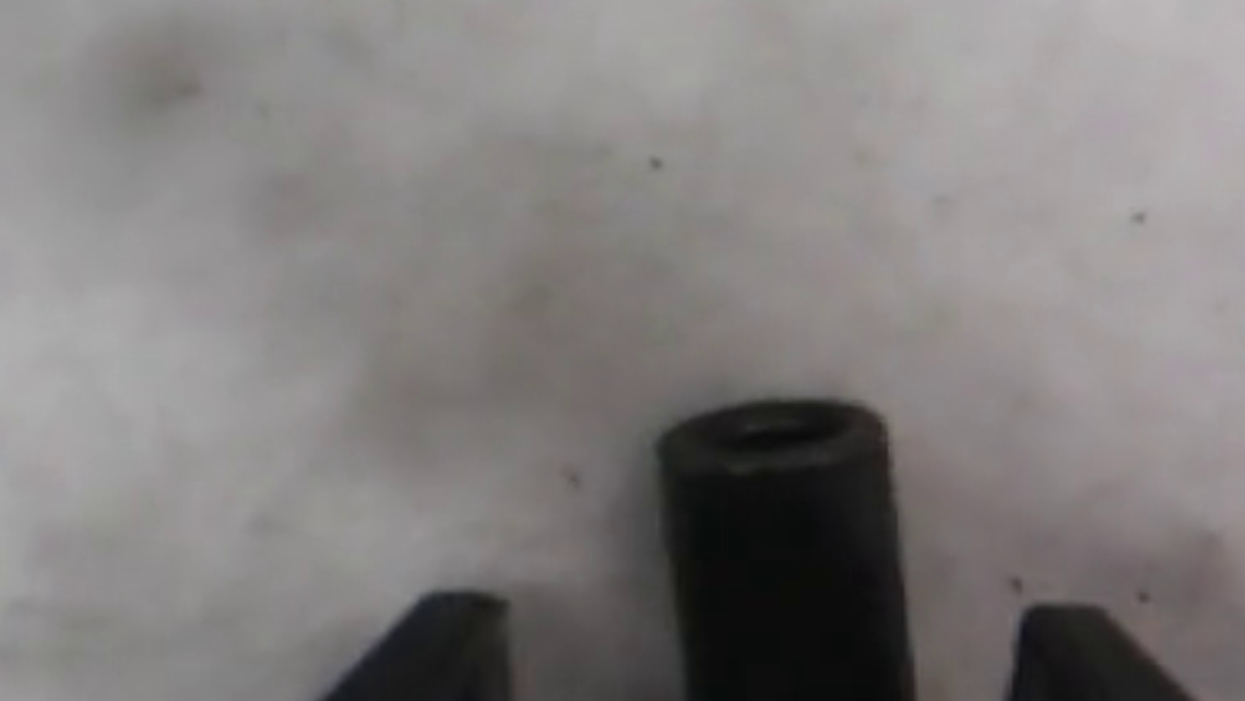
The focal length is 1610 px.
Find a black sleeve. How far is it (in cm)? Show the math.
Position in the image: (787, 640)
Opposite edges: (683, 658), (908, 634)
Size in the image = √((908 − 683)² + (658 − 634)²) = 226 px
True size ≈ 1.6 cm
Depth = focal length × true size / size in the image = 1610 × 1.6 / 226 = 11.4 cm
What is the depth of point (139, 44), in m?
0.111
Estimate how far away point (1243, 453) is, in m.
0.140
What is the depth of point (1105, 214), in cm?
13.3
